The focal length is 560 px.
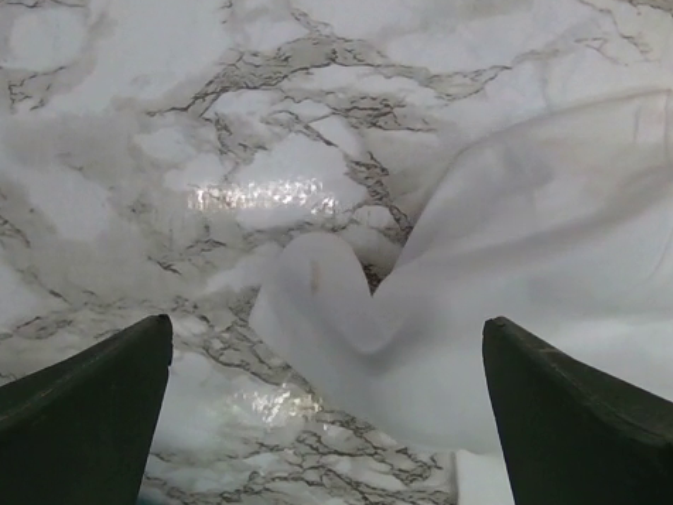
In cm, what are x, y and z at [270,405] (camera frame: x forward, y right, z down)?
(26.0, -3.1, 7.2)

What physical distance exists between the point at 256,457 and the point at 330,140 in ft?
0.500

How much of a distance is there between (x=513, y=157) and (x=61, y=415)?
193 millimetres

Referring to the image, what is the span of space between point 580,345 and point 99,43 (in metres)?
0.244

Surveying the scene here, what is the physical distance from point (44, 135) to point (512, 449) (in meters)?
0.233

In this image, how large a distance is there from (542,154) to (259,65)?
0.126 m

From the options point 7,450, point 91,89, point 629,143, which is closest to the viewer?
point 7,450

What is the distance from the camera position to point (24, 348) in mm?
262

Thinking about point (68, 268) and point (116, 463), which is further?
point (68, 268)

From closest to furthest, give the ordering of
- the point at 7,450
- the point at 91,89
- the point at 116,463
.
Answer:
the point at 7,450 → the point at 116,463 → the point at 91,89

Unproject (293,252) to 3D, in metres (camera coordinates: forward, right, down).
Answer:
(0.248, -0.019, 0.000)

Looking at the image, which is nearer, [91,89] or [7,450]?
[7,450]

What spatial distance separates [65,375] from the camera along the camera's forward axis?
102 millimetres

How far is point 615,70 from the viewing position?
0.234 metres

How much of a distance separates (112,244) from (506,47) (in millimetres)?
195

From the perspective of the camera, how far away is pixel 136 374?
0.415ft

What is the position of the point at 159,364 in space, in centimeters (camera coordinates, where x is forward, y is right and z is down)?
(14.2, -4.5, 2.9)

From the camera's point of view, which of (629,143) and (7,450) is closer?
(7,450)

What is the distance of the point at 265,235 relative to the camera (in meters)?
0.250

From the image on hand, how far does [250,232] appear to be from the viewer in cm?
25.0

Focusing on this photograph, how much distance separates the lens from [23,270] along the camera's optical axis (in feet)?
0.844

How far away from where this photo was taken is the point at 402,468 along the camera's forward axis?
10.27 inches

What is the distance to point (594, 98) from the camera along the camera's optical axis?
0.236m
